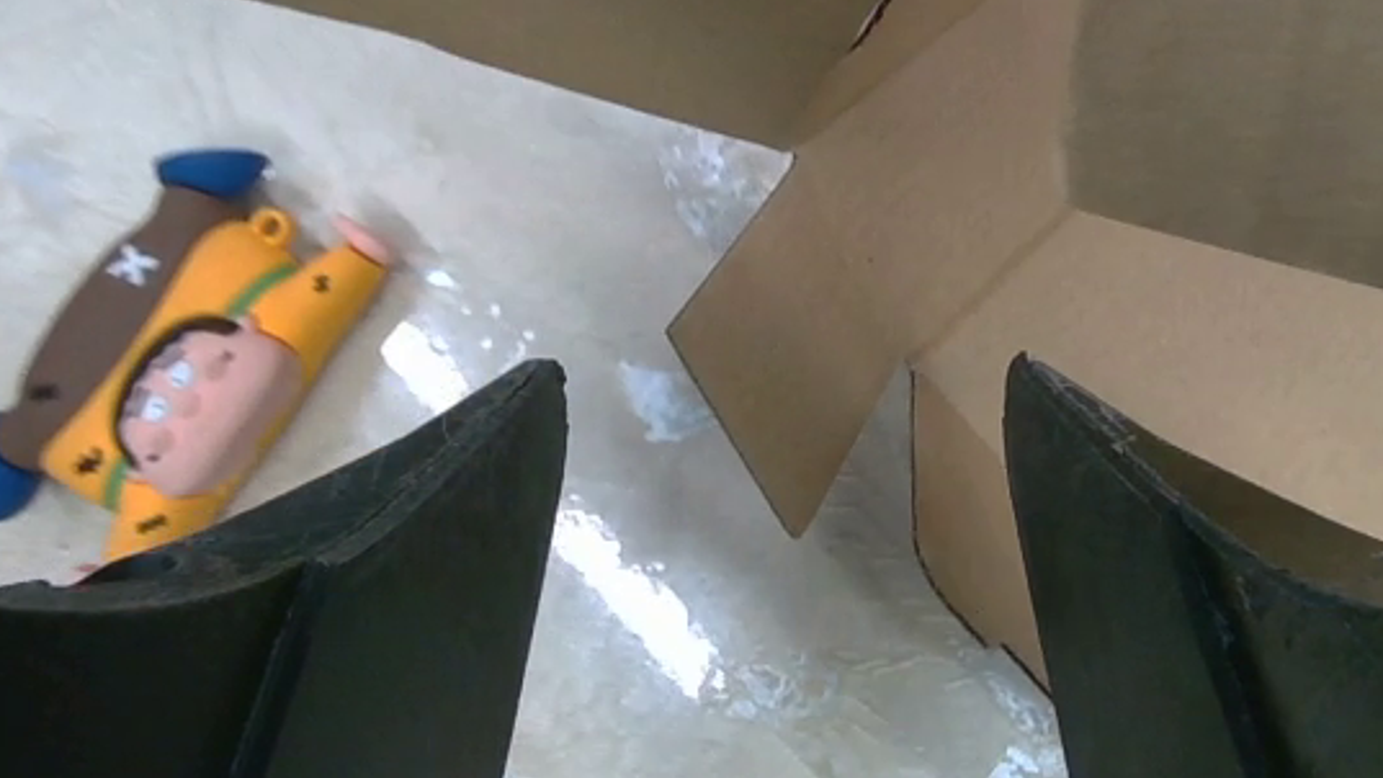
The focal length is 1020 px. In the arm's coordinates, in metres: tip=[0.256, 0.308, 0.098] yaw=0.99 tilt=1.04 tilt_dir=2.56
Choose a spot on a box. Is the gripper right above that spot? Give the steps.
Box: at (1149, 3)
Spot straight below the gripper: (785, 396)
Gap right in the image ≈ 0.025 m
Gap up in the image ≈ 0.021 m
Image right, in the arm's axes = (cos(yaw), sin(yaw)) = (cos(0.99), sin(0.99)) = (0.549, 0.836)
Image up, in the arm's axes = (-sin(yaw), cos(yaw)) = (-0.836, 0.549)
Move = gap right × image right + gap up × image up = 0.025 × (0.549, 0.836) + 0.021 × (-0.836, 0.549) = (-0.004, 0.032) m
New position = tip + move = (0.256, 0.308) + (-0.004, 0.032) = (0.252, 0.340) m
Distance to move = √((-0.004)² + 0.032²) = 0.032 m
Lined up (within 0.02 m)? 0.032 ≥ 0.02, so no
